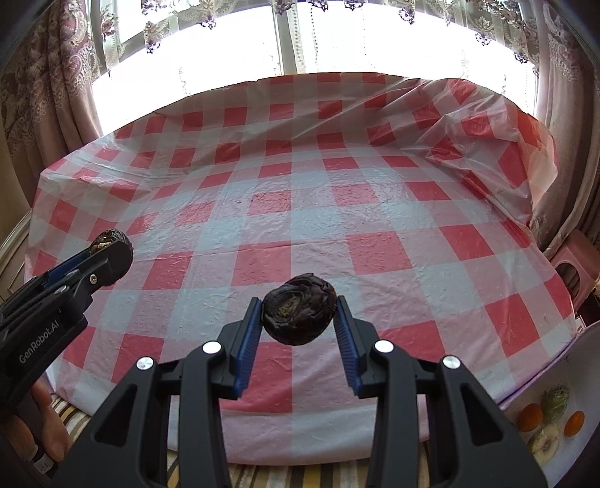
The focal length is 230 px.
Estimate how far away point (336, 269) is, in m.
0.208
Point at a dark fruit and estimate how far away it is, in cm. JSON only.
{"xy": [299, 309], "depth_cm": 10.4}
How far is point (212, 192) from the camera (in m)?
0.359
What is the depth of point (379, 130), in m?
0.432
